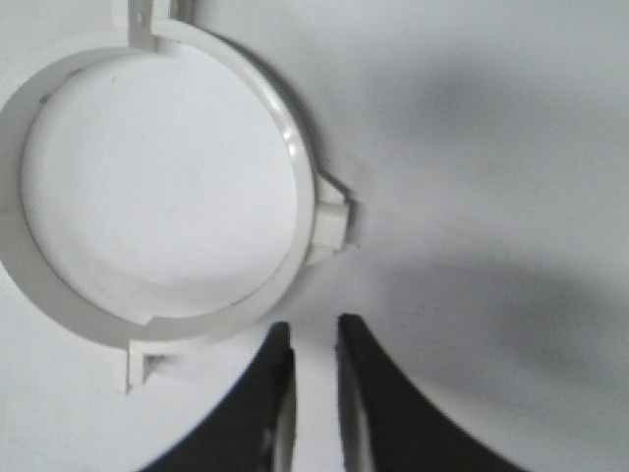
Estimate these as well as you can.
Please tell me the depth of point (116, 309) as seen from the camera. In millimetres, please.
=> 197
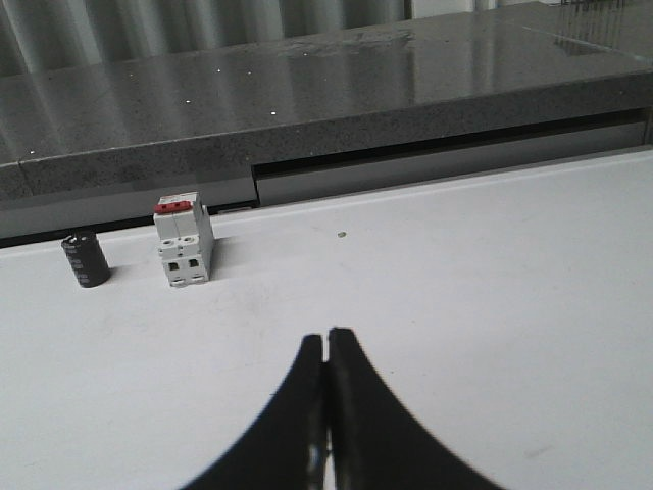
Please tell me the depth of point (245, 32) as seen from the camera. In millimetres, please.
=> 1024
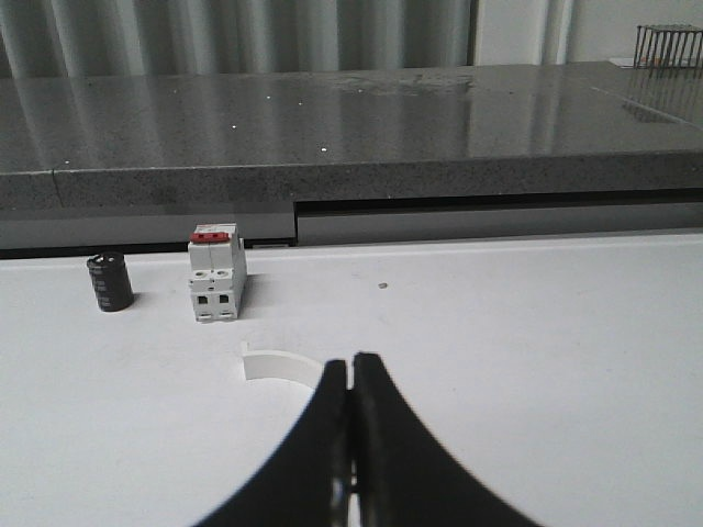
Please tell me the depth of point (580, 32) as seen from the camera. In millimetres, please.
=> 1071
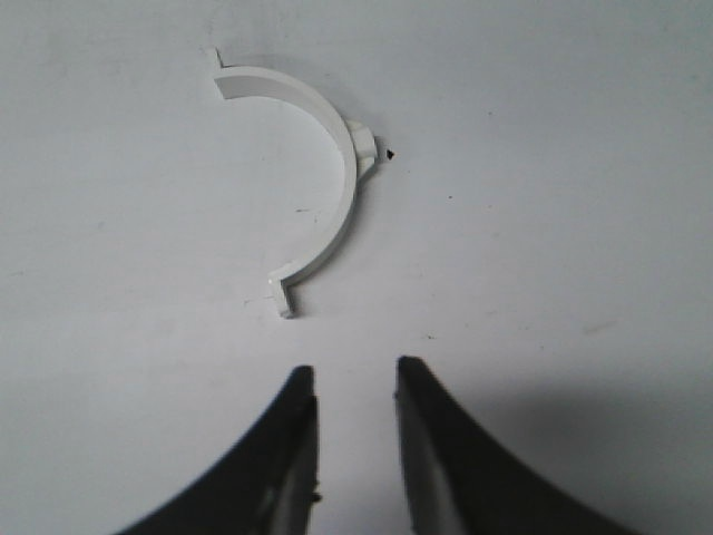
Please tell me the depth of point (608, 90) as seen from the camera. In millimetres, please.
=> 315
